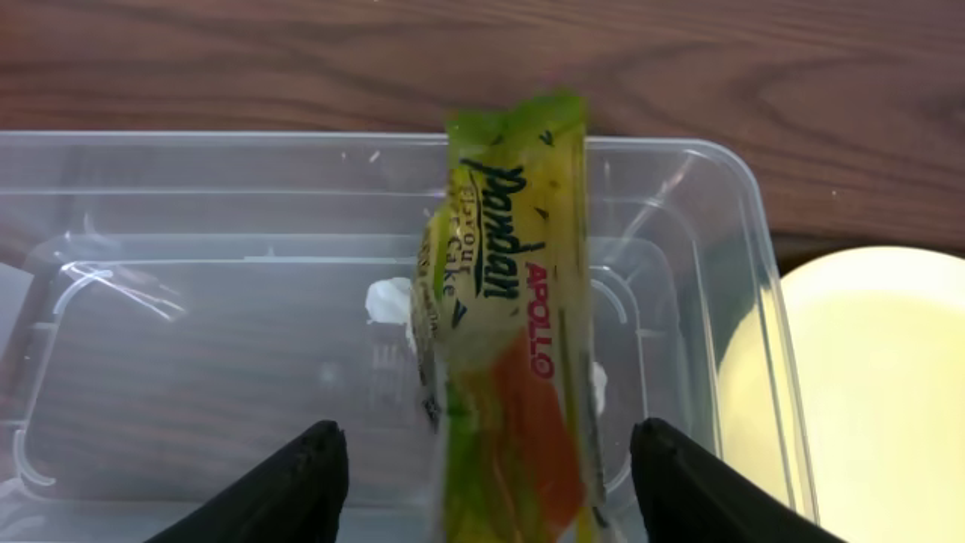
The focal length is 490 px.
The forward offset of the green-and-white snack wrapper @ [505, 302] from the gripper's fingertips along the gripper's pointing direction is 0.039 m.
